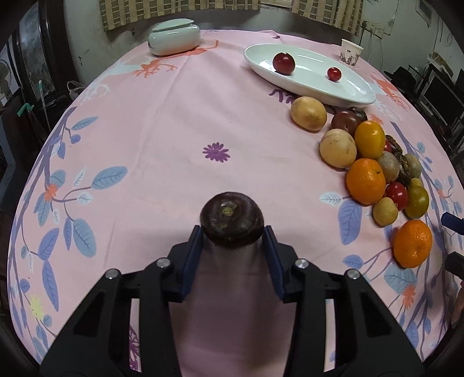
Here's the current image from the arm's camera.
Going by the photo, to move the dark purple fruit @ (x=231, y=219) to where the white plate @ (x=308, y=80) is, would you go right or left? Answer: right
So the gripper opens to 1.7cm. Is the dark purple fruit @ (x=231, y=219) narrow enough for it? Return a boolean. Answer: false
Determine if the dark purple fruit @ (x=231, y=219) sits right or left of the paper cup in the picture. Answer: left
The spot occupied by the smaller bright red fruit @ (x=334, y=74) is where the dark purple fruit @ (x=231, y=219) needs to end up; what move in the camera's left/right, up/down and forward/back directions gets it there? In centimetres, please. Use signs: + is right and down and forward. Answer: 20.2, -23.8, 14.7
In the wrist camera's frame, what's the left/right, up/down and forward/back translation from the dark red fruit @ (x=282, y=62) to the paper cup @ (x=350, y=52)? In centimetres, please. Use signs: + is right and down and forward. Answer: 26.1, -17.9, 8.4
